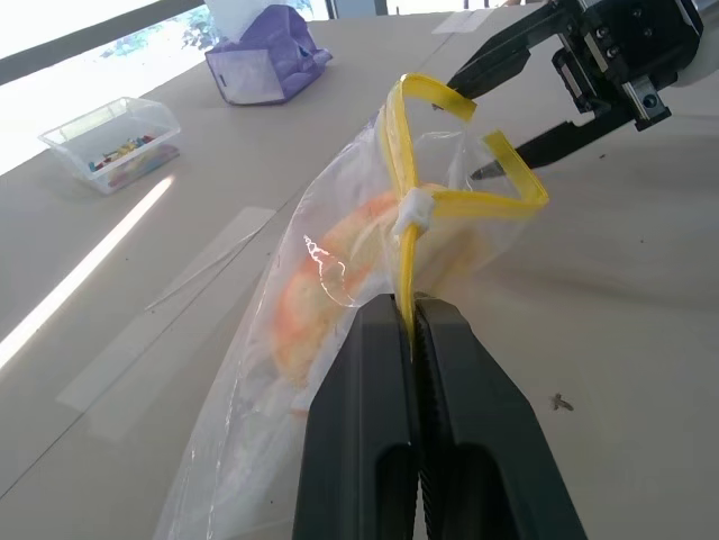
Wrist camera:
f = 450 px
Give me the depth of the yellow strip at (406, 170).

10.8 centimeters

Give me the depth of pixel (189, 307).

26.9 centimeters

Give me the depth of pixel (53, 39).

65.5 centimeters

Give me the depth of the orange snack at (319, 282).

14.8 centimeters

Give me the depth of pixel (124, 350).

25.3 centimeters

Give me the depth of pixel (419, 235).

8.9 centimeters

